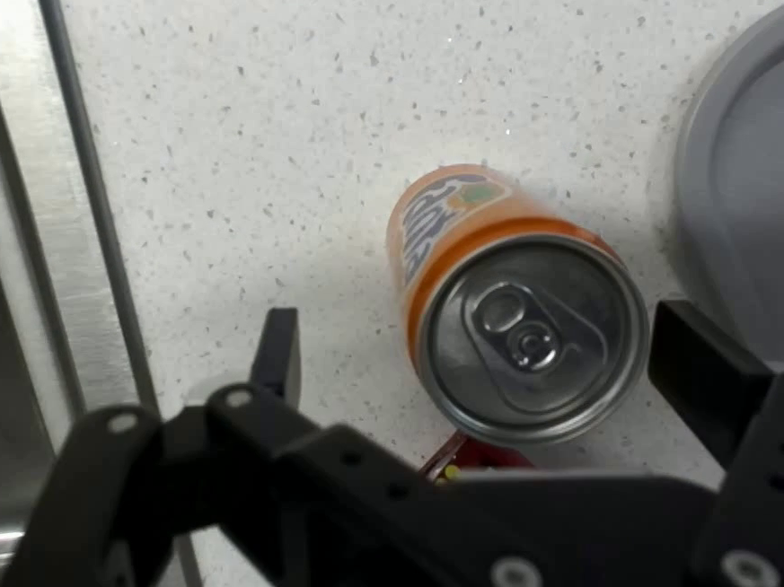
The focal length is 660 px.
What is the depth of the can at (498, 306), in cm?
15.5
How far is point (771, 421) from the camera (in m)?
0.10
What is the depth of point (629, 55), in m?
0.24
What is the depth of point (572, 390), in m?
0.16
